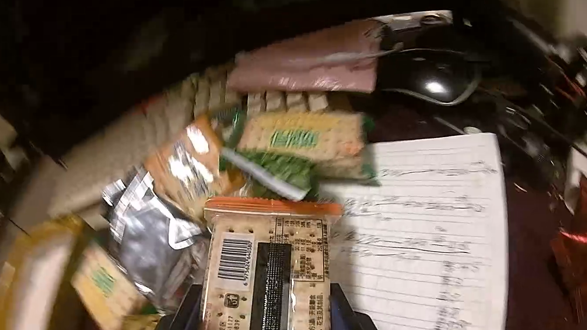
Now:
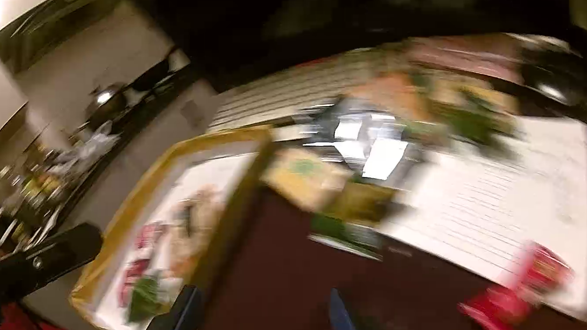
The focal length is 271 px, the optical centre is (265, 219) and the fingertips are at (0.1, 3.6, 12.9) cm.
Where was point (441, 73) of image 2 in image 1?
[258, 103]
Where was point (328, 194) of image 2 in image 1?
[118, 321]
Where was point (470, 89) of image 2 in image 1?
[291, 122]
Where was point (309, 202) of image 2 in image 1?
[106, 327]
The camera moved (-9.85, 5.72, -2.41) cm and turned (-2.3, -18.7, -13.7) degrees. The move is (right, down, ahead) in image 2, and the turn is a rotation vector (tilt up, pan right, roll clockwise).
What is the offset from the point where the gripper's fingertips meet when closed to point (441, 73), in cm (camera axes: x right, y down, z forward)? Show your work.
Match in image 1: (258, 103)
Lens distortion: too large to triangulate
Depth by eye ~ 20.3 cm
Right of the camera ~ 17.9 cm
Down from the camera ~ -15.0 cm
Offset = (right, down, depth) - fingertips = (17.9, -15.0, 20.3) - (0.1, 3.6, 12.9) = (17.8, -18.6, 7.4) cm
If I closed now, would that point be between the fingertips? no
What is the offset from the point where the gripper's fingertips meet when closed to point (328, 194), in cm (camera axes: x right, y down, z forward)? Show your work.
Match in image 1: (118, 321)
Lens distortion: too large to triangulate
Depth by eye ~ 19.3 cm
Right of the camera = (x - centre x) * depth / focal length = (328 - 265) * 19.3 / 271 = 4.5 cm
Down from the camera = (y - centre y) * depth / focal length = (194 - 219) * 19.3 / 271 = -1.8 cm
Offset = (right, down, depth) - fingertips = (4.5, -1.8, 19.3) - (0.1, 3.6, 12.9) = (4.4, -5.4, 6.4) cm
If I closed now, would that point be between the fingertips? no
